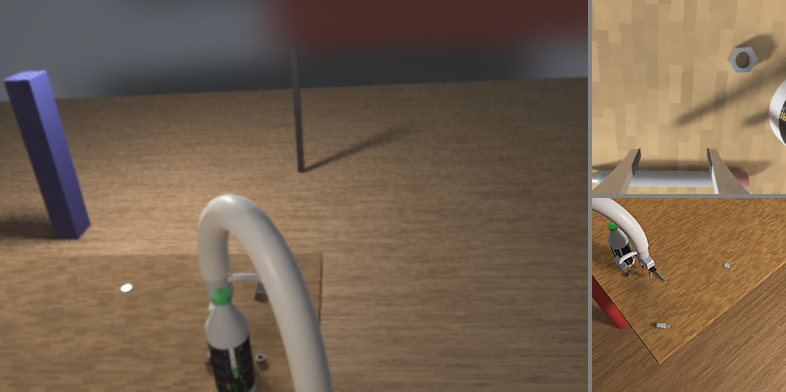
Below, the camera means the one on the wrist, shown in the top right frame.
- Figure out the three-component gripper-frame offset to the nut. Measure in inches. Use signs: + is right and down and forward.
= (2.0, -2.5, 0.5)
